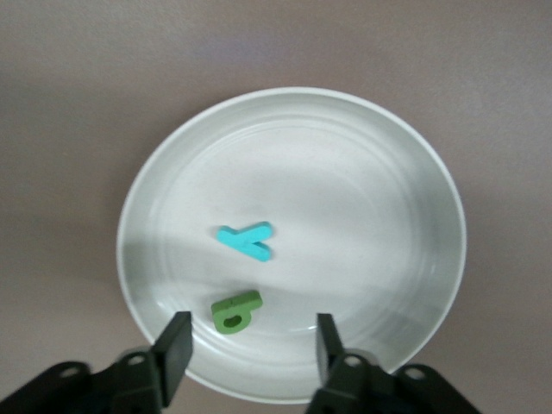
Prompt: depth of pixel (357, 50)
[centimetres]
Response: About 18.0 centimetres.

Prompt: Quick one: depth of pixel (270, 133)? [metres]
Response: About 0.184 metres.

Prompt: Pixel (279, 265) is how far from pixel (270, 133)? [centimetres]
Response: About 8.3 centimetres.

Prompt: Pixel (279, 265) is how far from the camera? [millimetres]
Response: About 213 millimetres.

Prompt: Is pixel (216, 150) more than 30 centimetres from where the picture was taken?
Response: No.

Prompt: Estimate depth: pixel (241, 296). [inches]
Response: About 8.6 inches.

